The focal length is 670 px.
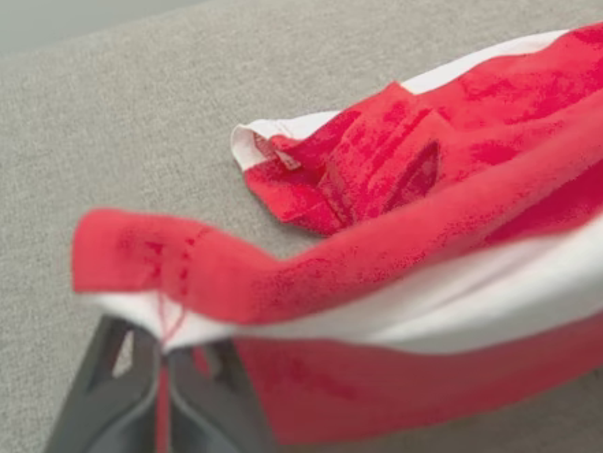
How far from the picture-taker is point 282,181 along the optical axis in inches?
10.69

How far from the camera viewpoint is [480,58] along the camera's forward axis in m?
0.32

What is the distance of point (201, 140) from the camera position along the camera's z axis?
307mm

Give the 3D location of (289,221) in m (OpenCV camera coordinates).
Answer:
(-0.005, -0.002, 0.261)

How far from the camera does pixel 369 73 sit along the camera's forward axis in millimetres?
343

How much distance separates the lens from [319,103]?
0.32m

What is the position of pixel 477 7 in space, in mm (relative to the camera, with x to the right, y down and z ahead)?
(90, -115, 391)

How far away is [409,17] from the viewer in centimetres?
38.7

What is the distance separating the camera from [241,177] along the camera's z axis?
285mm

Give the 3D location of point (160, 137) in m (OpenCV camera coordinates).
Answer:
(-0.065, -0.042, 0.310)

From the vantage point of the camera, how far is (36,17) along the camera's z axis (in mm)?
725

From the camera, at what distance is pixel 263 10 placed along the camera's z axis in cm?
41.8
